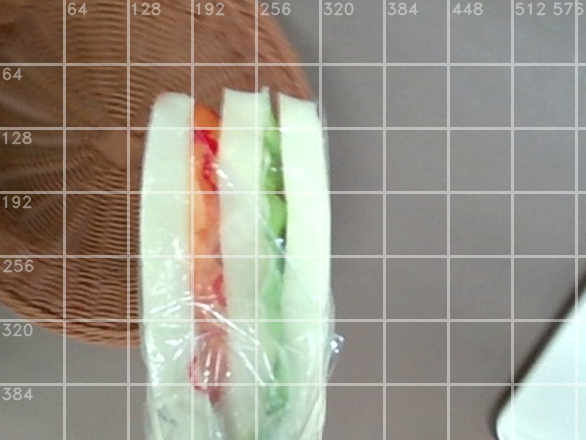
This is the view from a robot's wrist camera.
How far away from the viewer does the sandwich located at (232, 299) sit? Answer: Roughly 0.127 metres.
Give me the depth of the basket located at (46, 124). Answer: Roughly 0.472 metres.
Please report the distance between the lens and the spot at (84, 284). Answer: Roughly 0.501 metres.
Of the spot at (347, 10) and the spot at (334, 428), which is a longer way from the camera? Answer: The spot at (334, 428).
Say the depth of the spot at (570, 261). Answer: Roughly 0.499 metres.
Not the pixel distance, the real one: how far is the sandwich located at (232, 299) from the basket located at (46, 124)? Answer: Roughly 0.394 metres.
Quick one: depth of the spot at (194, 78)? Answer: Roughly 0.456 metres.
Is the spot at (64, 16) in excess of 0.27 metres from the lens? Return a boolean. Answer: True
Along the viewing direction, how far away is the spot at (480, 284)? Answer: Roughly 0.508 metres.
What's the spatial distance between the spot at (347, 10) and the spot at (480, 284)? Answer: Roughly 0.240 metres.
